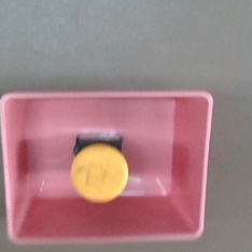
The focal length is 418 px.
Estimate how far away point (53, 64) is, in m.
0.34
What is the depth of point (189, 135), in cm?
32.3
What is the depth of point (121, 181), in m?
0.28
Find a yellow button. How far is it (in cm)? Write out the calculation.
Position in the image: (98, 176)
Opposite edges: (99, 143), (99, 202)
Size in pixels = 202 - 143 = 59 px
Real size ~ 4.0 cm
Distance from the camera = focal length * real size / size in pixels = 418 * 4.0 / 59 = 28.3 cm
